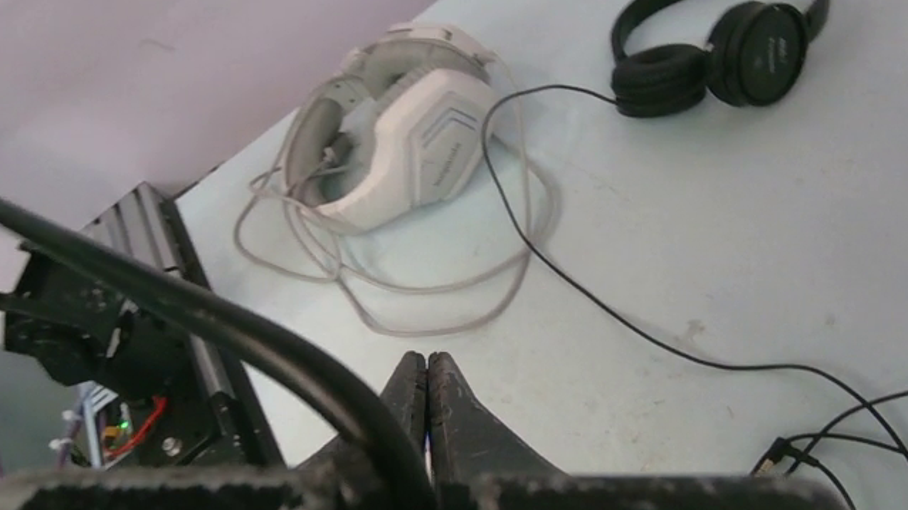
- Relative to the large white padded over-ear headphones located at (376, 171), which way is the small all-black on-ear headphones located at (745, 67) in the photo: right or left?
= right
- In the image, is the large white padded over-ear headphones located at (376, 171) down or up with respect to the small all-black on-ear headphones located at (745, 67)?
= down
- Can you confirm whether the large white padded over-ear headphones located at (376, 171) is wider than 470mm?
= nope
